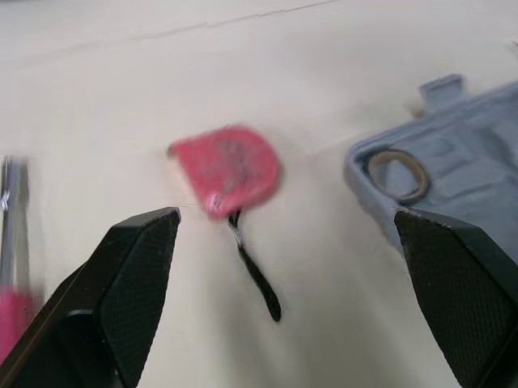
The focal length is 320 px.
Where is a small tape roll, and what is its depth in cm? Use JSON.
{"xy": [384, 157], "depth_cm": 21.6}
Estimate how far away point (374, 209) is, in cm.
19.2
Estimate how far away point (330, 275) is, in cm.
17.6
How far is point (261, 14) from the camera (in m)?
0.33
